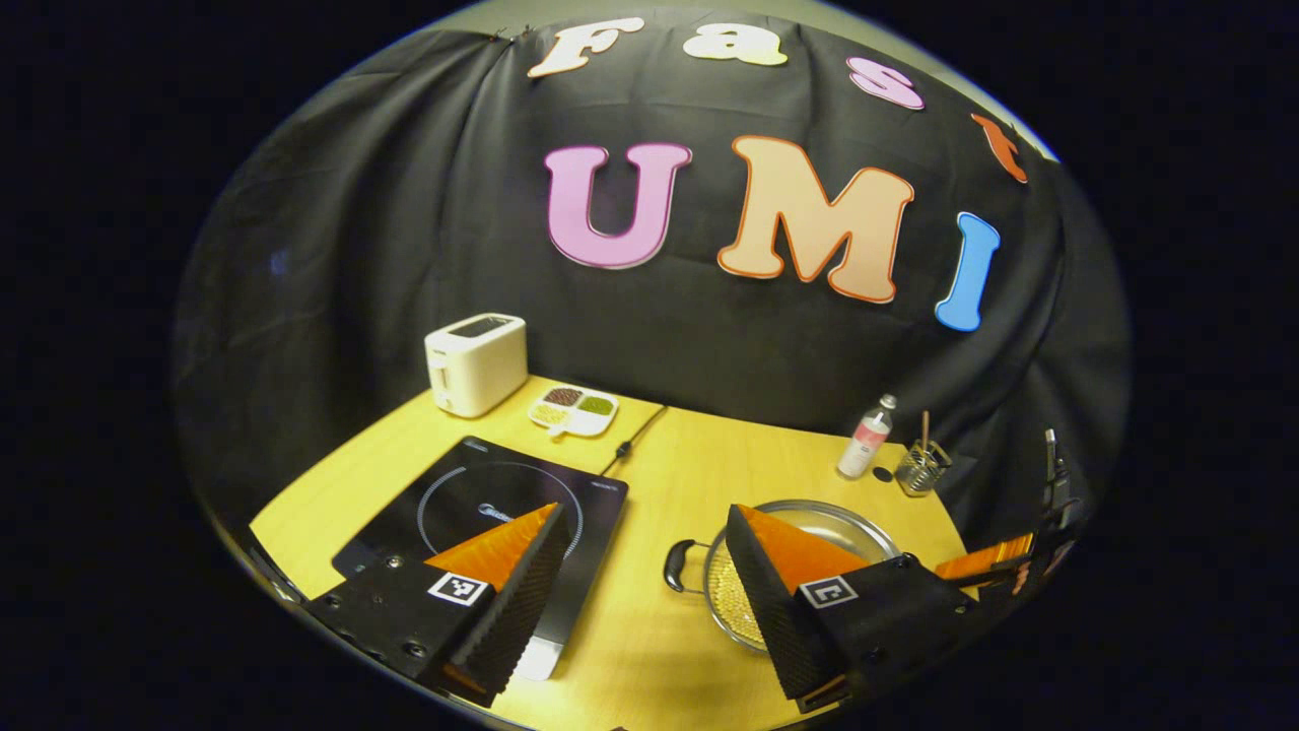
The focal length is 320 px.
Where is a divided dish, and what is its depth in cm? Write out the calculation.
Position in the image: (573, 409)
Edge pixels: (531, 410), (617, 413)
Apparent span = √((617 − 531)² + (413 − 410)²) = 86 px
True span ≈ 17.0 cm
Depth = focal length × true span ÷ apparent span = 320 × 17.0 ÷ 86 = 63.3 cm
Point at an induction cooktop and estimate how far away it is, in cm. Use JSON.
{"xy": [487, 502], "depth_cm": 31.9}
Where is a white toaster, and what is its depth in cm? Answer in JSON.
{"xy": [475, 361], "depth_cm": 51.8}
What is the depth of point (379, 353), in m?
0.58
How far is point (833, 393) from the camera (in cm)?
60.6
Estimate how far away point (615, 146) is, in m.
0.48
